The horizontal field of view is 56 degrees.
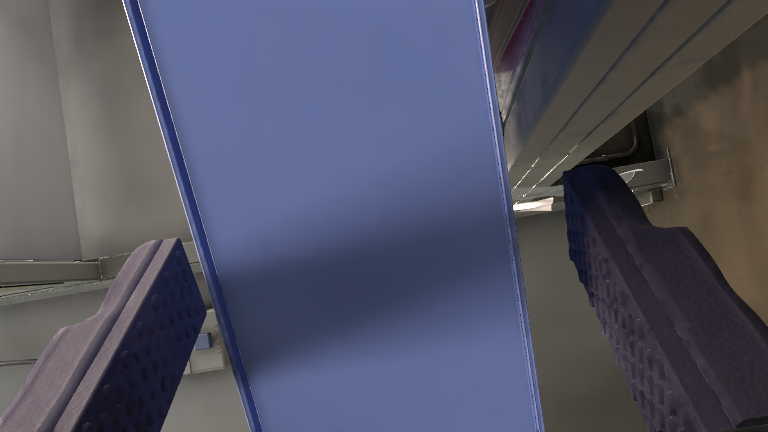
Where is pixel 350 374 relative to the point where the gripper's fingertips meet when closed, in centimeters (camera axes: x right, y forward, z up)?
(-0.4, -2.0, -2.3)

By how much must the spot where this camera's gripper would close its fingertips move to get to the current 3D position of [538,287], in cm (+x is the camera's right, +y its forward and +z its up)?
(21.6, 84.6, -9.3)

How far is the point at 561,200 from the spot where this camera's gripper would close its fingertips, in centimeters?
69.8

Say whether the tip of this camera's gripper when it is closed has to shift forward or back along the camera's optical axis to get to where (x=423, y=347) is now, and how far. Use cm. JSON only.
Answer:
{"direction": "back", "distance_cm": 2.2}

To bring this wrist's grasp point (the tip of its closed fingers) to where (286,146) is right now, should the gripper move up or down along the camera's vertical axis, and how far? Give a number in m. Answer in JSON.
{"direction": "up", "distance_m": 0.018}

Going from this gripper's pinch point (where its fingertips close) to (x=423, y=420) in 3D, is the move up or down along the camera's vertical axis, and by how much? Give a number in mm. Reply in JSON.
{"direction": "down", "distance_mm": 33}

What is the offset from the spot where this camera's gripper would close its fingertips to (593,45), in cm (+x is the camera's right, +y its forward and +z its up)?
(5.6, 3.2, 5.0)

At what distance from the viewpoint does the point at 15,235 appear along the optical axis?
29.87 inches

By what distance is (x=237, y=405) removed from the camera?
3.374 feet

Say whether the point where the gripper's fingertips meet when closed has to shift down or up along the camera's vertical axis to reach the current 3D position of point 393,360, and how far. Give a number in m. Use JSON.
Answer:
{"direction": "down", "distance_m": 0.020}

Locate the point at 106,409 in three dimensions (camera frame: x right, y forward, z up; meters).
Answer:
(-0.043, 0.110, -0.030)

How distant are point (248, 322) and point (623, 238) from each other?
6.7 cm

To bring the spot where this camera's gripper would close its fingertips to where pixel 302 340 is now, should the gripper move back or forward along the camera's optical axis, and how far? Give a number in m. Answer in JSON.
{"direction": "back", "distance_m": 0.022}

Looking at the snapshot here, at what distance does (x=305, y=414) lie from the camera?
0.136 m

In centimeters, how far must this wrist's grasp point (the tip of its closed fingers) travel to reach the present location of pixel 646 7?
8.0

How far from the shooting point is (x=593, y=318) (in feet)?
3.244

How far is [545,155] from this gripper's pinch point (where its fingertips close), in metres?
0.249

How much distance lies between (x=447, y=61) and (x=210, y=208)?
0.154 ft

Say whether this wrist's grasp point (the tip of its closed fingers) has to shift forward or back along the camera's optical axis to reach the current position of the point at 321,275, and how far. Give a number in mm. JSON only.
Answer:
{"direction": "back", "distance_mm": 26}

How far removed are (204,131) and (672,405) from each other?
0.265ft
